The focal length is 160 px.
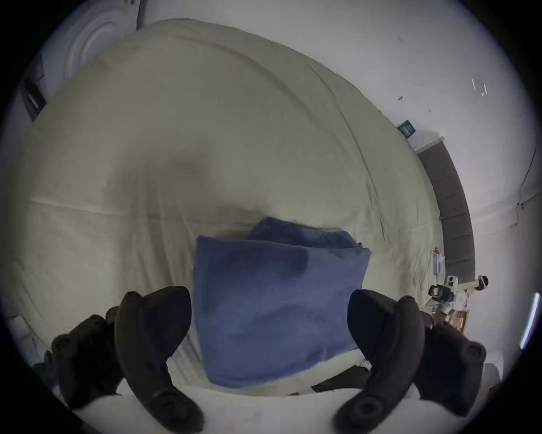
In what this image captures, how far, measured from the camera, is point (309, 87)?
0.342m

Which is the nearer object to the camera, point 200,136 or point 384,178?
point 200,136

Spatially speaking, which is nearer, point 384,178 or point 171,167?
point 171,167

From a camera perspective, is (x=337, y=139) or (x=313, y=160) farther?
(x=337, y=139)

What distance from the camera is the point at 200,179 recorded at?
0.170m

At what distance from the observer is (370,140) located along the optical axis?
0.412 m

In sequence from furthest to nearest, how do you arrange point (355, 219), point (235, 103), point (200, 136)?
point (355, 219)
point (235, 103)
point (200, 136)

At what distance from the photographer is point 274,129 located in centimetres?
23.2

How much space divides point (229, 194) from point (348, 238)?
194 mm

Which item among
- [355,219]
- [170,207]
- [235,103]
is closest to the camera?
[170,207]

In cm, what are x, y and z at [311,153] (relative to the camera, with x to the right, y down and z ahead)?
(6.9, -10.9, 25.4)

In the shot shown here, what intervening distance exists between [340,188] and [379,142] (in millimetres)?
402

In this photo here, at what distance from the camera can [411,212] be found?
0.459 meters

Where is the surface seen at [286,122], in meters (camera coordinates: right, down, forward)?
(0.026, -0.167, 0.248)

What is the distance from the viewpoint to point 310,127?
0.274 m

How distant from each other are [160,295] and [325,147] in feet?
1.046

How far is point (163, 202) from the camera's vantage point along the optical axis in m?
0.148

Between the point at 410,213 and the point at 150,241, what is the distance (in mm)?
712

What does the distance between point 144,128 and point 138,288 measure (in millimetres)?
196

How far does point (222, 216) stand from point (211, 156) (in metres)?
0.078

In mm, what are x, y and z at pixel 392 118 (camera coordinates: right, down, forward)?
(887, -726, 805)

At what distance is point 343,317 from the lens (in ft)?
0.654

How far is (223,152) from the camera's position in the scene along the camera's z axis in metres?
0.188
